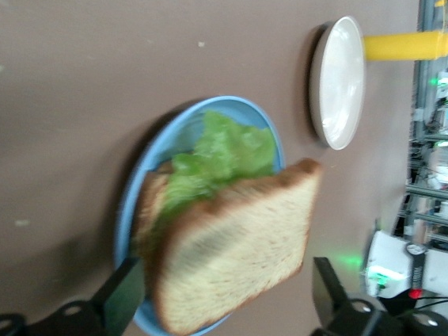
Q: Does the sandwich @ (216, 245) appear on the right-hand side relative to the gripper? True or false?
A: False
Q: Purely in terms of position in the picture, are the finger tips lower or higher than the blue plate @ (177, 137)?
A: Lower
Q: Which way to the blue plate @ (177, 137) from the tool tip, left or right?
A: left
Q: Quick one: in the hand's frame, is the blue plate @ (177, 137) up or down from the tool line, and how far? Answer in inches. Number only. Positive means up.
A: 2.6
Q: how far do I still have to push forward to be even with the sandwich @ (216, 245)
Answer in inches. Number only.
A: 1.4
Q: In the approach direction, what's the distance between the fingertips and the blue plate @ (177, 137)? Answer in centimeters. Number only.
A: 6.4
